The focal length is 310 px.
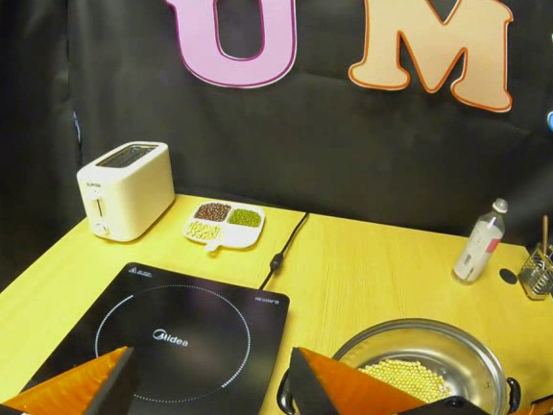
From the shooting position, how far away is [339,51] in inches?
19.55

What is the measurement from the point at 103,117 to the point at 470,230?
97.6 centimetres

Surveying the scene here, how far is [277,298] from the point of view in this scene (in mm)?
406

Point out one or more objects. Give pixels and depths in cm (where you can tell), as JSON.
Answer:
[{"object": "bottle", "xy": [480, 242]}, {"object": "steel pot", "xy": [468, 353]}, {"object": "wire basket", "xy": [540, 270]}, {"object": "white toaster", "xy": [125, 188], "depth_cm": 48.8}, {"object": "black cable", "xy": [277, 261]}, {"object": "black induction cooktop", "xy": [176, 332], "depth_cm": 32.5}]

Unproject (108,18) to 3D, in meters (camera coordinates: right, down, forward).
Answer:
(-0.367, -0.532, 0.523)

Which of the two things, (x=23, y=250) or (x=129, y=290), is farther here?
(x=23, y=250)

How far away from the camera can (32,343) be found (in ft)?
0.952

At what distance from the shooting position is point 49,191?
2.177 feet

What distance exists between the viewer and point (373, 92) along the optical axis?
52.7 cm

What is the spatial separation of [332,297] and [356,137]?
345 mm

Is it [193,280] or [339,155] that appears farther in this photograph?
[339,155]

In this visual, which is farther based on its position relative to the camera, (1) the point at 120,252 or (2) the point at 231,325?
(1) the point at 120,252

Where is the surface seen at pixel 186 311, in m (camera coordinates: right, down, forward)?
(-0.111, 0.151, 0.358)

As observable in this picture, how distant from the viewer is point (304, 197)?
689mm

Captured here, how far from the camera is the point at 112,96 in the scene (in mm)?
636

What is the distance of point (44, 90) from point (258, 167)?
24.12 inches

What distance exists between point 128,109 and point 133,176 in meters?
0.276

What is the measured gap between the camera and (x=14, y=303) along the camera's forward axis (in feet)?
1.143
